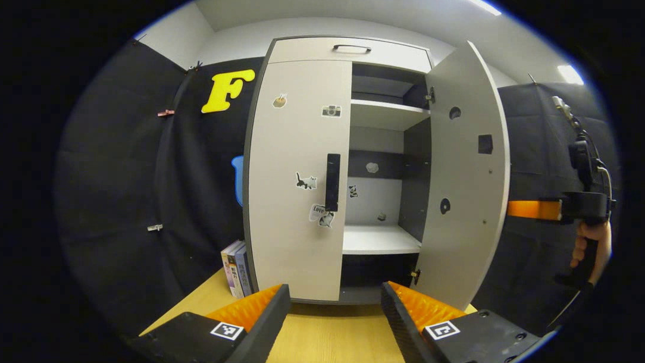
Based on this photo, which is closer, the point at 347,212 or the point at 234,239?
the point at 347,212

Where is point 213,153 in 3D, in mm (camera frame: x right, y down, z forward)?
(-568, -178, 868)

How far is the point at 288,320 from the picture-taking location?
48.3 centimetres

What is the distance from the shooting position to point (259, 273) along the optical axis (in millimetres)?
486

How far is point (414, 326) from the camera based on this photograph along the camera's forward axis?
6.3 centimetres

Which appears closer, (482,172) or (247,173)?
(482,172)

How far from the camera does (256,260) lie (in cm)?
48.4

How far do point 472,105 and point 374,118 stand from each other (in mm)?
370

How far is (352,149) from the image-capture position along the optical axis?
74.1cm

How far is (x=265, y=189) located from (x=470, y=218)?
1.559ft

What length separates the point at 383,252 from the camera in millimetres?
479

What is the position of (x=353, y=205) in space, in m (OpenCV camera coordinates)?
(0.125, 0.107, 0.751)

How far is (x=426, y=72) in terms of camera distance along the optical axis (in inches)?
17.03

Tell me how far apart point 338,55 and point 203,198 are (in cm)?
95.0

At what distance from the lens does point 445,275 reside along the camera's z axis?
322mm

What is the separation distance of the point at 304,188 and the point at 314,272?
0.883 feet

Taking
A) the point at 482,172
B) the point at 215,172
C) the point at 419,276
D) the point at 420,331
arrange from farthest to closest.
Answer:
1. the point at 215,172
2. the point at 419,276
3. the point at 482,172
4. the point at 420,331
